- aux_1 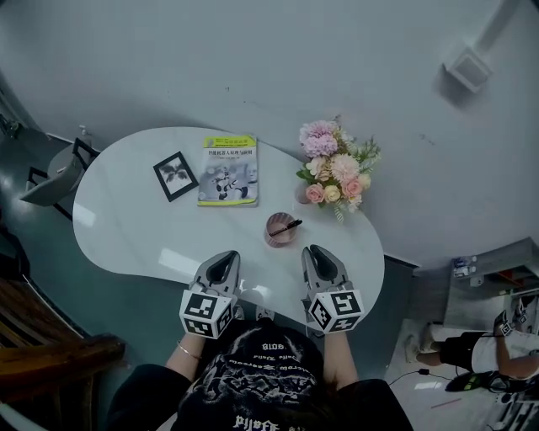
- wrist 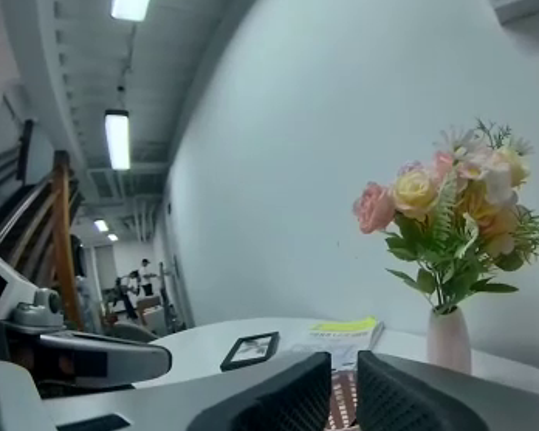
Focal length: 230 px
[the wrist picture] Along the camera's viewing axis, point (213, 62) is 1.56 m out.
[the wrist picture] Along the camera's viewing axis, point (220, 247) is 1.49 m out.
